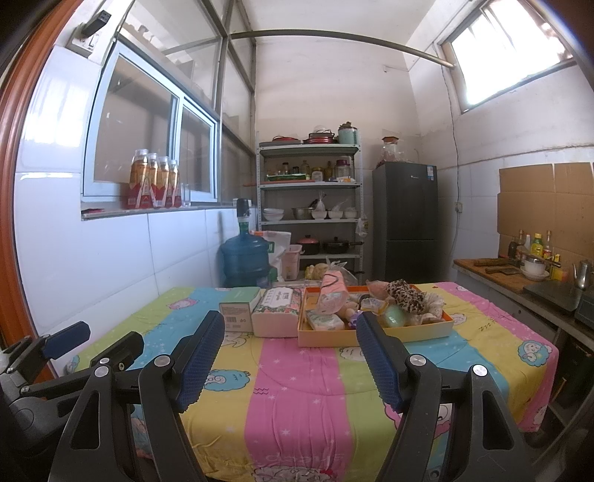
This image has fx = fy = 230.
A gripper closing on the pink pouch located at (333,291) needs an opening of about 2.1 inches.
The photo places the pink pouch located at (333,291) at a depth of 16.5 inches.
